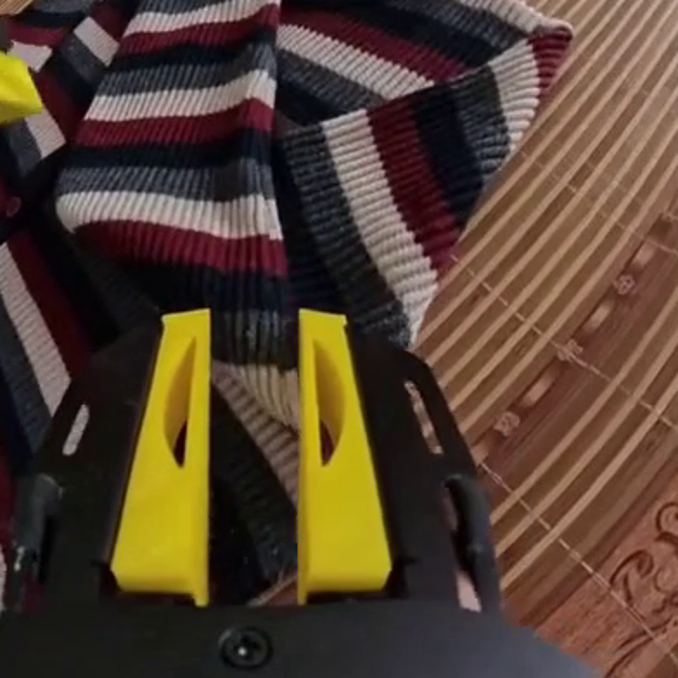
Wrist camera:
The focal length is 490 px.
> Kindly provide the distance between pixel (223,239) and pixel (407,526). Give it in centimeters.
Roughly 20.7 cm
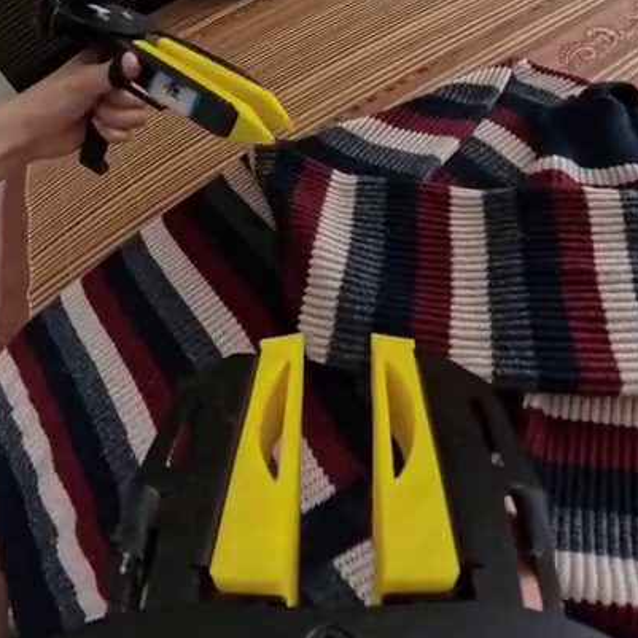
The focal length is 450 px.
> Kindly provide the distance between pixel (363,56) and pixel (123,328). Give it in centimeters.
Roughly 44.7 cm
